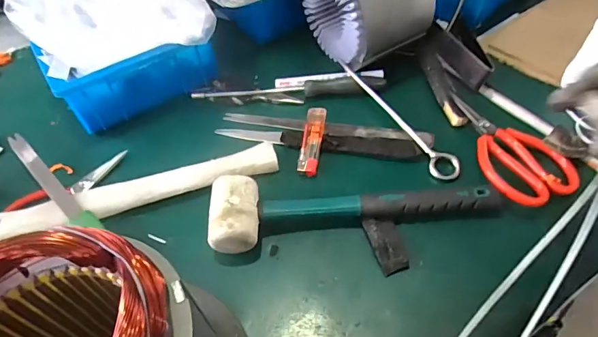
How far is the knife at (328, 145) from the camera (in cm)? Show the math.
Edge pixels: (216, 133), (422, 152)
Physical size across the view ~ 24.5 cm
Apparent size = sqrt((422 - 216)**2 + (152 - 133)**2) = 207 px
Focal length ~ 430 px
Distance = focal length * physical size / apparent size = 430 * 24.5 / 207 = 50.9 cm
